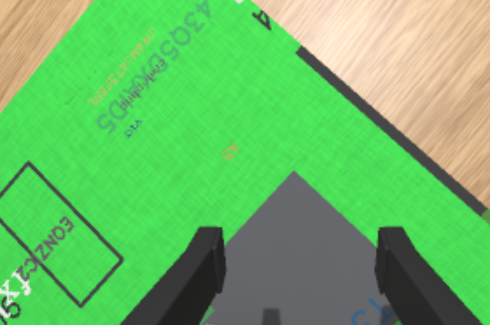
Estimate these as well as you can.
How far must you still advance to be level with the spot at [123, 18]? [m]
approximately 0.182 m
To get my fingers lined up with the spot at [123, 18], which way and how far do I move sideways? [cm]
left 12.2 cm
